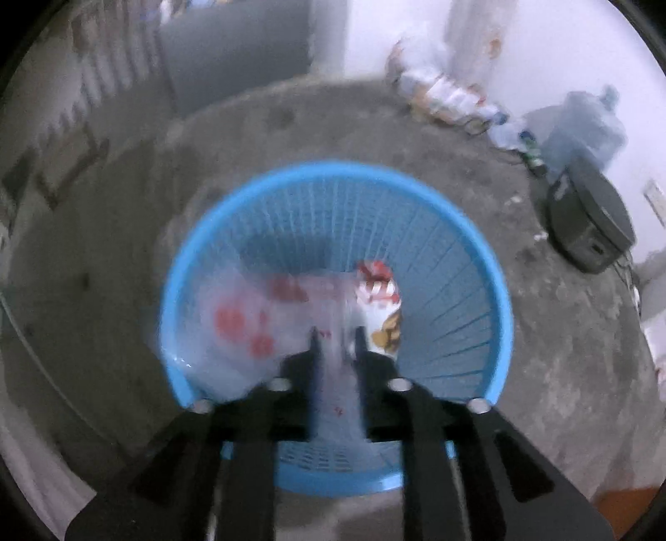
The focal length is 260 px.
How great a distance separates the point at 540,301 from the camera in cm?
47.3

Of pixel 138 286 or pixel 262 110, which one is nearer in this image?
pixel 138 286

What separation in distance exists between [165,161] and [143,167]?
8.4 cm

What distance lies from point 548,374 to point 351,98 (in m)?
1.006

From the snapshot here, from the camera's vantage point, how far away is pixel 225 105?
0.703 metres

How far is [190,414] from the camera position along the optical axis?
62 mm

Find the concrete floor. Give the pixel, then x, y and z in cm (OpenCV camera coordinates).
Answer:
(125, 271), at (-46.9, 0.2, 40.2)

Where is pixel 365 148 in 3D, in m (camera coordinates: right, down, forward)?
(0.055, -0.321, 0.623)

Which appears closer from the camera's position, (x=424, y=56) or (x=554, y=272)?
(x=554, y=272)

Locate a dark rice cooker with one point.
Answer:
(591, 225)

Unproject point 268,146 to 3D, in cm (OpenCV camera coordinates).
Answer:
(-19.9, -32.4, 59.8)

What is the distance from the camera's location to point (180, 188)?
1.680 ft

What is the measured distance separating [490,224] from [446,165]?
209 millimetres

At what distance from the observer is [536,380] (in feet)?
1.272

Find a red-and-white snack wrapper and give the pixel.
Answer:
[381, 291]

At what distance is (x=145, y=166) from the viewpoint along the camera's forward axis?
540 millimetres

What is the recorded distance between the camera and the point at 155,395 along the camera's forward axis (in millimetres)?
311

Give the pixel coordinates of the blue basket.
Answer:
(458, 233)

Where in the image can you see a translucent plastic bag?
(267, 321)

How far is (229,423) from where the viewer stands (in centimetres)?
6.4

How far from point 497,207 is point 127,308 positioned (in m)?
0.899

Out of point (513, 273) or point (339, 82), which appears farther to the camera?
point (339, 82)
